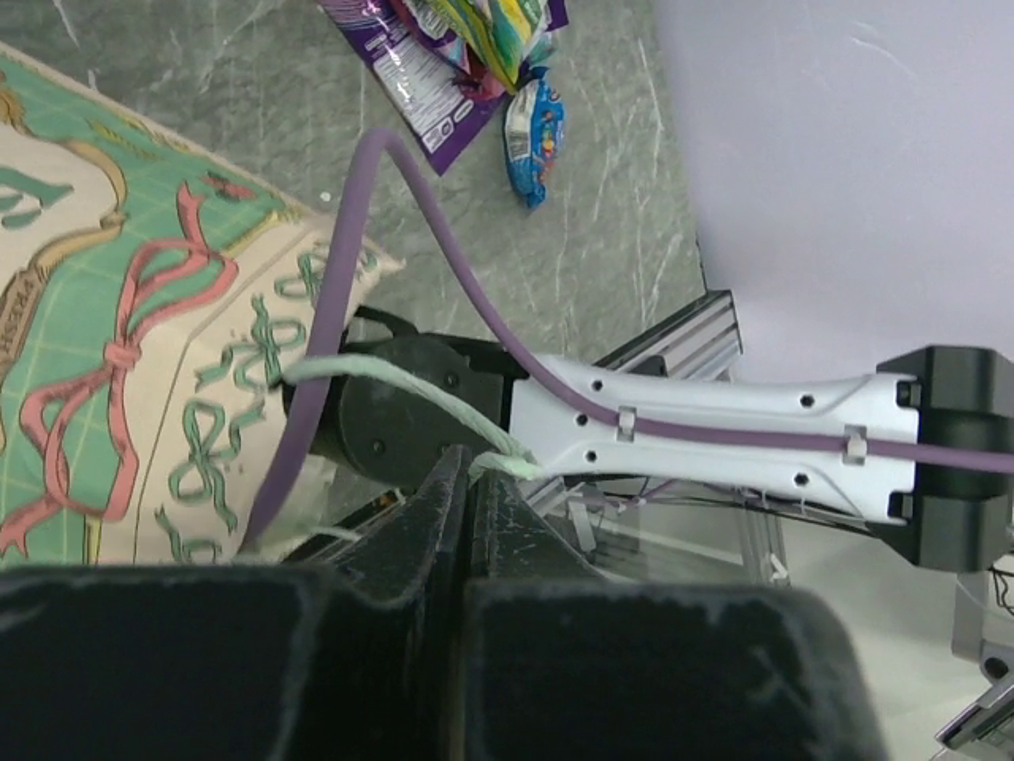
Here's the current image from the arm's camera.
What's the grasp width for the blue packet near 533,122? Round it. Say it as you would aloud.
five centimetres
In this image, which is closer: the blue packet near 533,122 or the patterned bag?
the patterned bag
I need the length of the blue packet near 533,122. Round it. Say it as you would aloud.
twelve centimetres
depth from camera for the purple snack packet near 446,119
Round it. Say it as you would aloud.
forty-nine centimetres
